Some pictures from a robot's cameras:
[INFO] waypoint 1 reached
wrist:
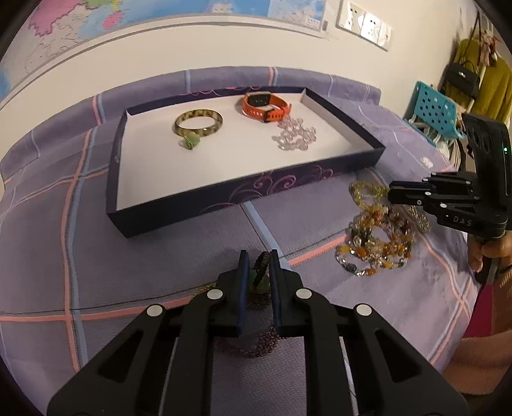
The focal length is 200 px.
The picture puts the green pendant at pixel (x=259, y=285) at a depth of 118 millimetres.
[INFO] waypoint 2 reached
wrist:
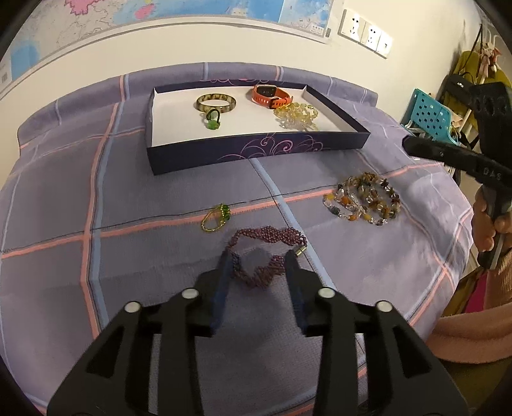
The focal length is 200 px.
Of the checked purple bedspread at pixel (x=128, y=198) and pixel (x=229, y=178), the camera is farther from pixel (x=229, y=178).
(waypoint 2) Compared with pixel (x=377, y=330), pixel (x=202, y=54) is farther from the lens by 248 millimetres.
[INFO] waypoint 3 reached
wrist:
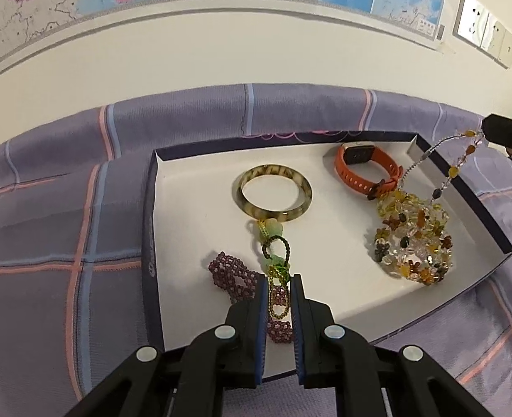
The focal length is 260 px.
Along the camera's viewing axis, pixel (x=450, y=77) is 311 millimetres out.
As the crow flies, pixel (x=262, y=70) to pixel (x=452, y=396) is 321 millimetres.
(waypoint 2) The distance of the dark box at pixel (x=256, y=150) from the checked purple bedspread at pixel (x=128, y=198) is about 134 millimetres.
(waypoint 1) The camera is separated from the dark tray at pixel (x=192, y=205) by 135 millimetres.
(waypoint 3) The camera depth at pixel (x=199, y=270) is 163 millimetres.
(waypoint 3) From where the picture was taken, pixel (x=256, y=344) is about 74 millimetres away.
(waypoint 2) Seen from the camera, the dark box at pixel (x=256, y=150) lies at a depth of 198 millimetres.
